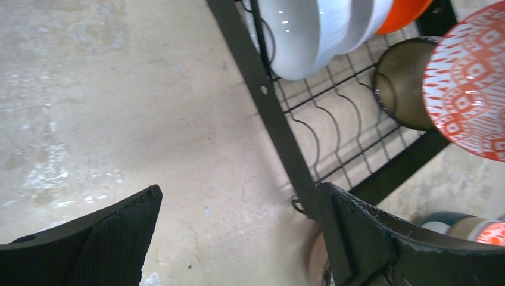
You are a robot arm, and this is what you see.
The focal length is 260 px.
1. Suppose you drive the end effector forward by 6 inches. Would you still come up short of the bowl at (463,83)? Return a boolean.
false
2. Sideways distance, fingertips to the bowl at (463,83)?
right by 6.9 inches
